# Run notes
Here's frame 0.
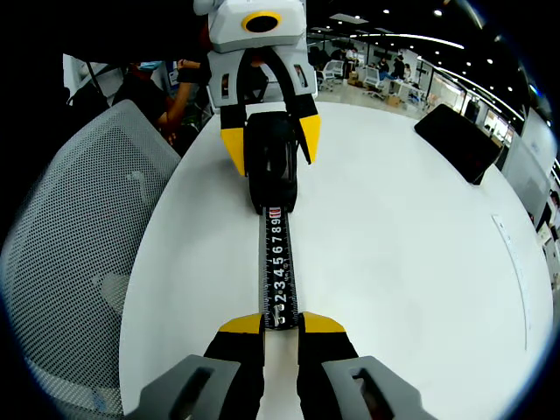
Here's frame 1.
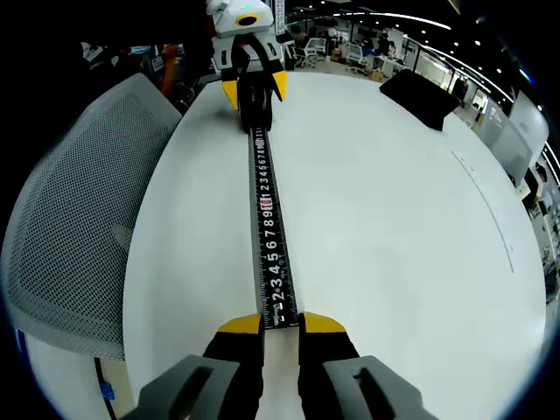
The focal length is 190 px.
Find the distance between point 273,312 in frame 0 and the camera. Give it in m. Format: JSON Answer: {"answer_m": 0.116}
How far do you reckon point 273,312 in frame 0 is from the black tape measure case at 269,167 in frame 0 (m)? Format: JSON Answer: {"answer_m": 0.113}
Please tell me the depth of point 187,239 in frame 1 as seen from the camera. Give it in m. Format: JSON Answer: {"answer_m": 0.160}
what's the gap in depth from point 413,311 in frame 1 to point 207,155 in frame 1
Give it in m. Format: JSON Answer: {"answer_m": 0.100}
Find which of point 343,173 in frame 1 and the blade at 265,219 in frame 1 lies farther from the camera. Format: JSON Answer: {"answer": "point 343,173 in frame 1"}
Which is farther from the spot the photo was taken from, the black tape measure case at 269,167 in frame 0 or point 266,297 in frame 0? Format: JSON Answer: {"answer": "black tape measure case at 269,167 in frame 0"}
